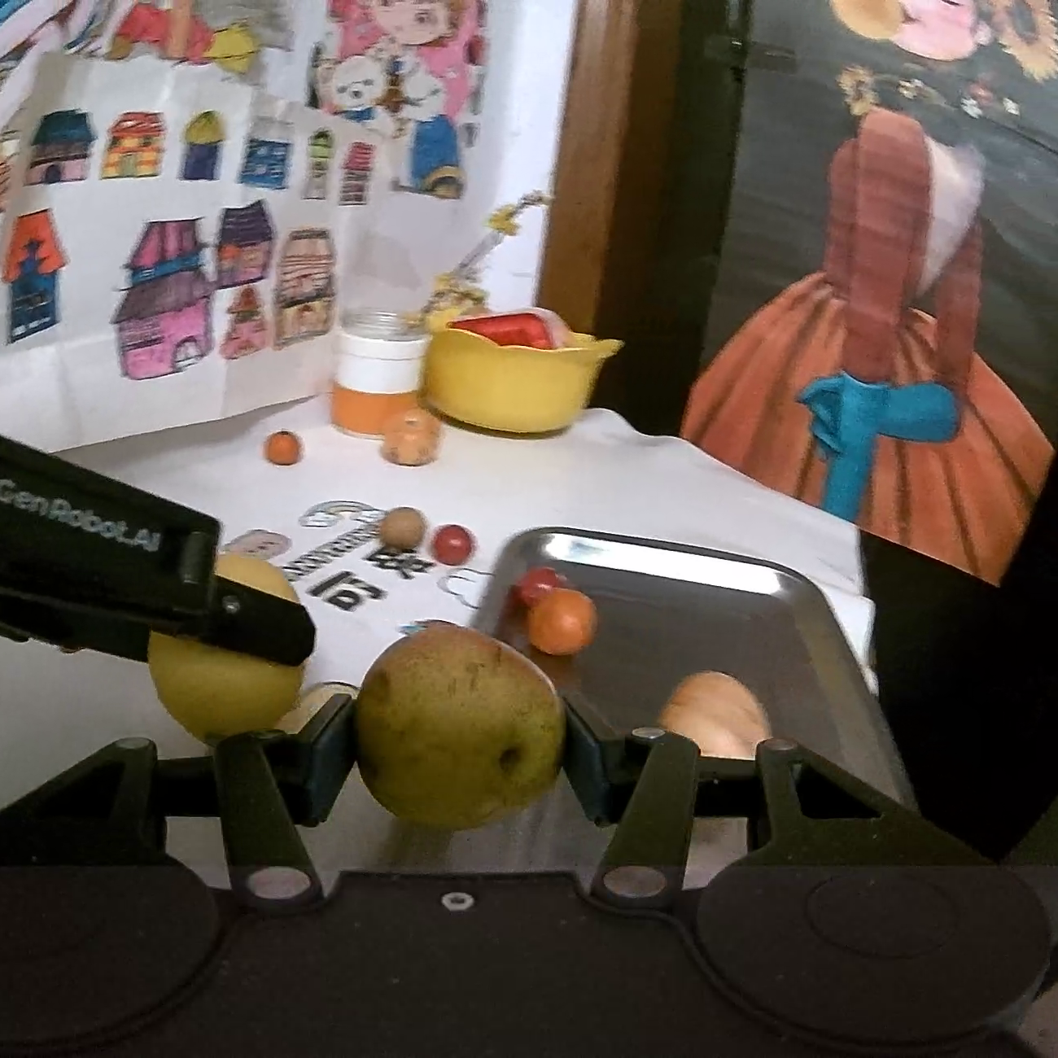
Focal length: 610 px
Question: Placing cropped thumbnails of the small orange fruit at <561, 622> and the orange-and-white jar side by side in their original left-to-right order, which would be at the left end, the small orange fruit at <561, 622> or the orange-and-white jar?
A: the orange-and-white jar
B: the small orange fruit
Answer: A

Question: After rotating the image a quarter turn to the left, would the red cherry tomato at <452, 541> sit above or below the tan round fruit at <217, 692>?
A: below
B: above
Answer: B

Question: Of the tan round fruit at <217, 692> and the small orange fruit at <561, 622>, how many sit further left in the photo than the small orange fruit at <561, 622>: none or one?
A: one
B: none
Answer: A

Question: Does the orange-and-white jar fail to be nearer the camera than the tan round fruit at <217, 692>?
A: no
B: yes
Answer: B

